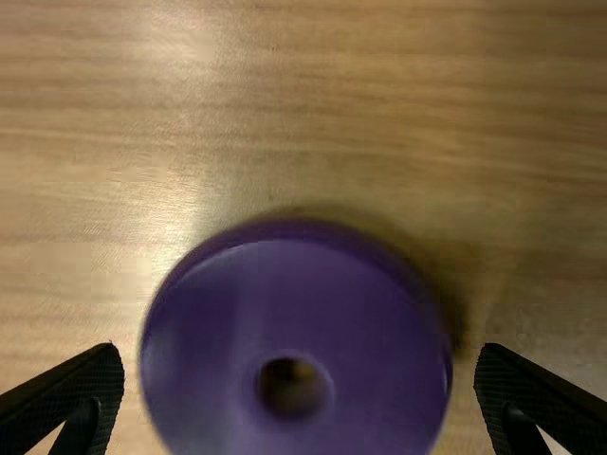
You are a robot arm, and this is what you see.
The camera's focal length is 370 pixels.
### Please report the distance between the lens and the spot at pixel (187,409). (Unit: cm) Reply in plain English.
In camera coordinates, the spot at pixel (187,409) has a depth of 8.5 centimetres.

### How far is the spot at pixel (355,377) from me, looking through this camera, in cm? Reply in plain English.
In camera coordinates, the spot at pixel (355,377) has a depth of 7.9 centimetres.

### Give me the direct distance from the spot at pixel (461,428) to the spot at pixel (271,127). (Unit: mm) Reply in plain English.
A straight line from the spot at pixel (461,428) to the spot at pixel (271,127) would be 96 millimetres long.

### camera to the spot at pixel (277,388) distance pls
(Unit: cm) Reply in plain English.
The spot at pixel (277,388) is at a depth of 8.9 centimetres.

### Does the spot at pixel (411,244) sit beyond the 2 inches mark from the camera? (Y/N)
Y

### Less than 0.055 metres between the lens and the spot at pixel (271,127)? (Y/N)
N

